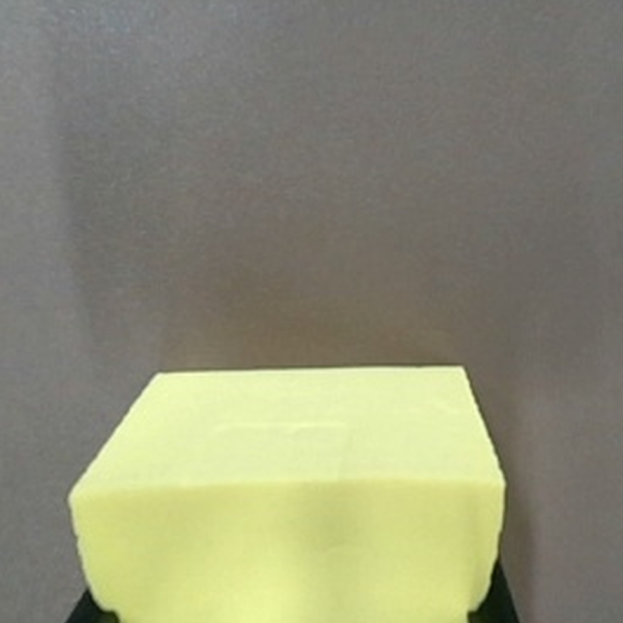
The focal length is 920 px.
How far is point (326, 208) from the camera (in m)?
0.18
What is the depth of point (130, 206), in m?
0.18
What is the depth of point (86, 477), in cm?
13.0
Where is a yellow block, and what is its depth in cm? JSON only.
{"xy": [286, 529], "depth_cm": 12.6}
